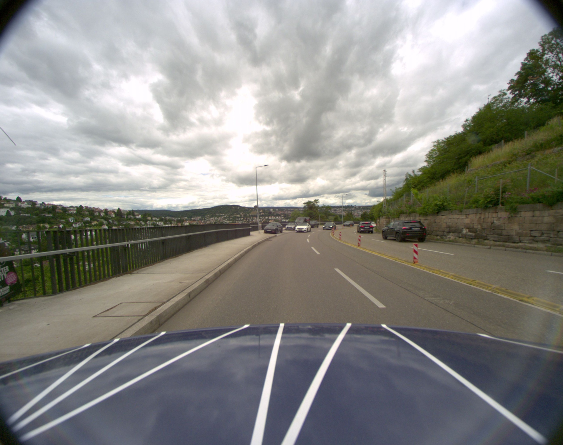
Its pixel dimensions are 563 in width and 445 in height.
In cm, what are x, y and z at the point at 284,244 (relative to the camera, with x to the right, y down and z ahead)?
(11, 150, 1455)

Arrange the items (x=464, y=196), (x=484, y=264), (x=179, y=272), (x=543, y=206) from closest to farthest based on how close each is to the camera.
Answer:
1. (x=179, y=272)
2. (x=484, y=264)
3. (x=543, y=206)
4. (x=464, y=196)

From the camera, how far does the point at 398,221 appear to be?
21.0m

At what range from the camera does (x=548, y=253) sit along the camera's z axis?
799 centimetres

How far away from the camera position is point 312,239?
61.4 ft

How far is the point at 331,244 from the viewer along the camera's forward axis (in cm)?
1472

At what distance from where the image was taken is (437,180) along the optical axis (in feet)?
82.6

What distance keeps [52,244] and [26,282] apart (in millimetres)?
768

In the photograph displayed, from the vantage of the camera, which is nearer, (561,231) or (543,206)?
(561,231)

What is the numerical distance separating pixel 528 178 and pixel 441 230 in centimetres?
516

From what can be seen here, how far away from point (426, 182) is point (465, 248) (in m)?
19.8

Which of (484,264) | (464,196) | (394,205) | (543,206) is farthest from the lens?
(394,205)

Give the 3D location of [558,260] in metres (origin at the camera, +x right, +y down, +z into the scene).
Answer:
(10.48, 1.36, 7.52)

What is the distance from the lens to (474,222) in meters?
11.4

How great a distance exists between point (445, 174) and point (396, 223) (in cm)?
1083

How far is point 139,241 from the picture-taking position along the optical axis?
6.38m

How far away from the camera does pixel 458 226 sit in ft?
41.0

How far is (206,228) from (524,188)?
57.7 ft

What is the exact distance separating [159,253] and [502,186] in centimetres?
1619

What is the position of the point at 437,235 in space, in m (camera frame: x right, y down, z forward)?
(11.27, 0.76, 14.36)

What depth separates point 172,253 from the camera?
818cm

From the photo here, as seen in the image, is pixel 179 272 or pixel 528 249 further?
pixel 528 249

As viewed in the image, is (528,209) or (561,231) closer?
(561,231)
